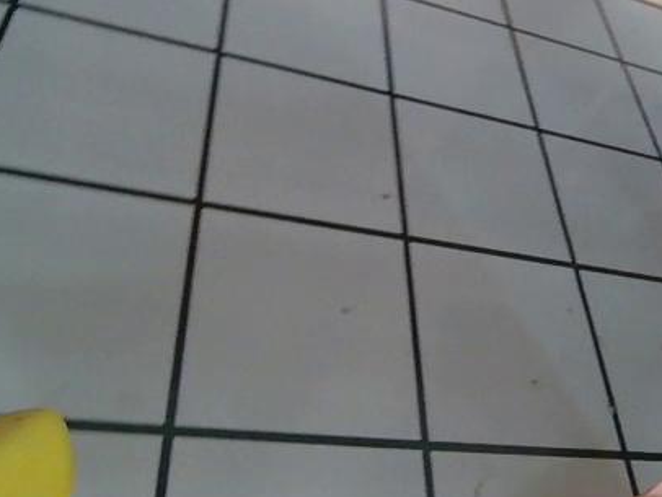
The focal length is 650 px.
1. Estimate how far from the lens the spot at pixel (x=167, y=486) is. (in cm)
Its depth is about 22.7 cm.
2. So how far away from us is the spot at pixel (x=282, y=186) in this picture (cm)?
Its depth is about 30.9 cm.
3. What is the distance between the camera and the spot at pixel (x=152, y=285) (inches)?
Its depth is about 10.4 in.
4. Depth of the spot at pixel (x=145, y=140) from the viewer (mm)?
Roughly 299 mm.
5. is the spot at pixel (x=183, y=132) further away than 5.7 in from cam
yep
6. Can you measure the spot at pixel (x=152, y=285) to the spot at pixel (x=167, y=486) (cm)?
Looks like 7.7 cm.
